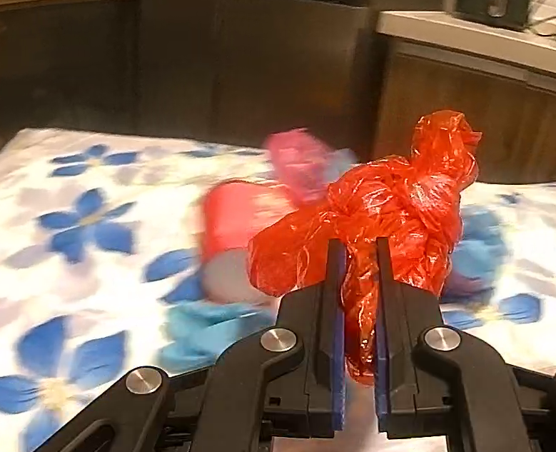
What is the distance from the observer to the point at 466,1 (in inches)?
39.24

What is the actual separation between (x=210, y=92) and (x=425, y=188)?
3.242 feet

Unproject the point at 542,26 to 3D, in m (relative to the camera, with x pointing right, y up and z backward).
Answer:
(0.766, 0.570, -1.023)

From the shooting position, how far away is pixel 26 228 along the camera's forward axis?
0.334 meters

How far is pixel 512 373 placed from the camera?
0.225ft

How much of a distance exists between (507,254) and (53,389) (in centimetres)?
37.3

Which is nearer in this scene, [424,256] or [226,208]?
[424,256]

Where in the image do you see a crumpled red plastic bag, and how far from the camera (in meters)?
(391, 209), 0.155 meters

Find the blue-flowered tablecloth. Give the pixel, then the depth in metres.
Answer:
(6, 252), 0.302 metres

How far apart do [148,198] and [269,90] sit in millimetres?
638

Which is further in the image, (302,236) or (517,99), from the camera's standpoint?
(517,99)

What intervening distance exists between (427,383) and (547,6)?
1.315m

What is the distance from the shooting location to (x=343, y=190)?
0.551ft

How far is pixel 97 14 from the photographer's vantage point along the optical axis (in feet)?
3.632

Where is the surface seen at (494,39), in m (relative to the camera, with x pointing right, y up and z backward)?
(0.430, 0.367, -0.749)

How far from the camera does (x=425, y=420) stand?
0.070 meters

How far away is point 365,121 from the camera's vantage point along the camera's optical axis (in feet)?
3.202

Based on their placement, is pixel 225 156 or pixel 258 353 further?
pixel 225 156

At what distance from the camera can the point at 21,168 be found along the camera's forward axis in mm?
427
